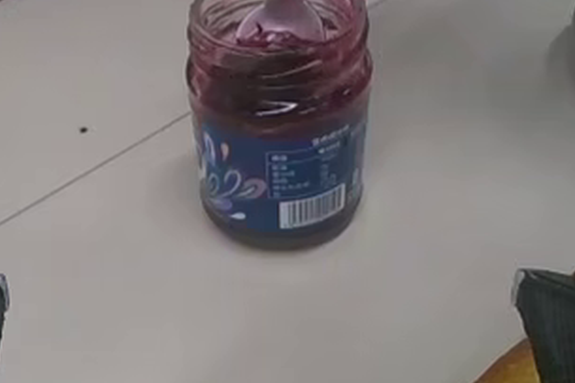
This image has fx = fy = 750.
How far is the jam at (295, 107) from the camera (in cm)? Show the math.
Actual size ≈ 5.4 cm
Opposite edges: (191, 107), (366, 107)
Apparent size = 366 - 191 = 175 px
Depth = focal length × actual size / apparent size = 750 × 5.4 / 175 = 23.1 cm
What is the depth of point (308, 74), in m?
0.213
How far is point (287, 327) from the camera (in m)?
0.237
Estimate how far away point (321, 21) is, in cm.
21.8
